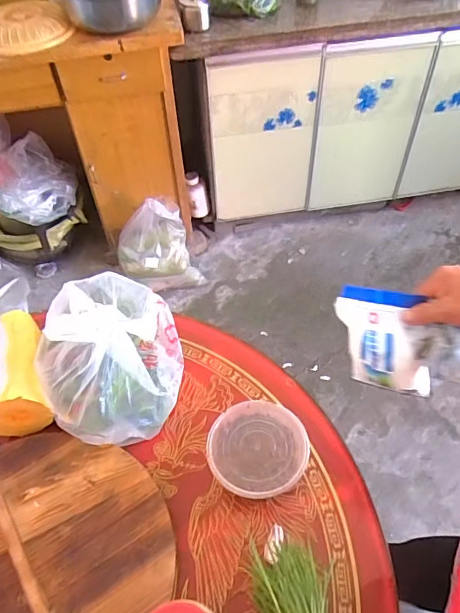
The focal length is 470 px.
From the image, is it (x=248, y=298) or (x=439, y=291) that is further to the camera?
(x=248, y=298)

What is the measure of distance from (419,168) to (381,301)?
1538 millimetres

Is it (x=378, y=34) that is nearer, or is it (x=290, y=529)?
(x=290, y=529)

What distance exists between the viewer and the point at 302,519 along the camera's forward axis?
65.6cm

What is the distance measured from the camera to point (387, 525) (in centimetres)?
121.2

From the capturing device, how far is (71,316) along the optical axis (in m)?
0.730

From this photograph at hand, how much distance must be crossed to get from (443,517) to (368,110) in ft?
4.262

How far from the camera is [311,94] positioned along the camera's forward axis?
61.42 inches

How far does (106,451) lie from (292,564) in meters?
0.319

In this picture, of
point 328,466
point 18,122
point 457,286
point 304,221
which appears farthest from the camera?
point 304,221

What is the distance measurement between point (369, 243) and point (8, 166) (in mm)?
1354

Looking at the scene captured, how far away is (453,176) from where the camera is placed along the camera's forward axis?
76.33 inches

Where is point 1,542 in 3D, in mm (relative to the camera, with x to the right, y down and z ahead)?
(-313, 325, 631)

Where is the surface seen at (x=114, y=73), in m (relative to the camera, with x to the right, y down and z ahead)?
(-0.316, -0.632, 1.336)

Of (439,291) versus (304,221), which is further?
(304,221)

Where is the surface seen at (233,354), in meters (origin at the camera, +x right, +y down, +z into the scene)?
(0.007, 0.088, 0.855)

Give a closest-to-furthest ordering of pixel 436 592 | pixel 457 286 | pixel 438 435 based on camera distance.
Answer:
pixel 457 286
pixel 436 592
pixel 438 435

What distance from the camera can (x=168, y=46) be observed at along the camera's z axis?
129.6cm

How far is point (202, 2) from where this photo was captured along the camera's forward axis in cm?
135.2

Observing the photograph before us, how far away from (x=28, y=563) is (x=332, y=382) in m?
1.078

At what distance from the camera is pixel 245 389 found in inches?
31.53

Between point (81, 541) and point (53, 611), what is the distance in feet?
0.287

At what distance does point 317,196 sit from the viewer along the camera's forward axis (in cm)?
188.1
